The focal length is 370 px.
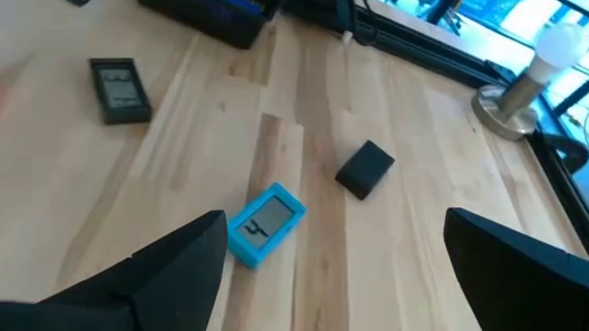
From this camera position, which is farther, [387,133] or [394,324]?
[387,133]

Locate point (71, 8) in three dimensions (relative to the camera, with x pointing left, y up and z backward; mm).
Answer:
(215, 152, -356)

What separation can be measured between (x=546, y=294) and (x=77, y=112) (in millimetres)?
315

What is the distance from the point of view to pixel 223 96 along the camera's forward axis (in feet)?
1.172

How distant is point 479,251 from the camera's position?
0.087m

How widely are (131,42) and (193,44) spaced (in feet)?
0.200

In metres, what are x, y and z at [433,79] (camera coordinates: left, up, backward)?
(-0.214, 0.133, -0.551)

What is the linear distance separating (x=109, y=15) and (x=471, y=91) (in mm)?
516

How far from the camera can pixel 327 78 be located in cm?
44.5

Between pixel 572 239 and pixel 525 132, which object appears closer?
pixel 572 239

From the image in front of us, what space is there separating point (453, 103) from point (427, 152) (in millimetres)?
149

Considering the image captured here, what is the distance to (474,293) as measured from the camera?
0.090 metres

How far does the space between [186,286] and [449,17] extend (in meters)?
3.234

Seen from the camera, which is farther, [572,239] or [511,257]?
[572,239]

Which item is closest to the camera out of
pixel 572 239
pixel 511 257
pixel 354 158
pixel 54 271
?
pixel 511 257

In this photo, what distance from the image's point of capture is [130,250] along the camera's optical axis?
0.238 metres

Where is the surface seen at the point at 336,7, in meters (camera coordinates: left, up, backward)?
(-0.060, 0.226, -0.514)

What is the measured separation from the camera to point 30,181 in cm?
24.2

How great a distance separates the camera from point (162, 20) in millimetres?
395

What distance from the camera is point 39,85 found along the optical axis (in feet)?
0.949

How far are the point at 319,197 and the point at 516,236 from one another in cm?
24.2

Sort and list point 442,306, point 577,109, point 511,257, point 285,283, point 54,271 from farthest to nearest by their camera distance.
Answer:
point 577,109 > point 442,306 > point 285,283 > point 54,271 > point 511,257

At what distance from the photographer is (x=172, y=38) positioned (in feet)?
1.258
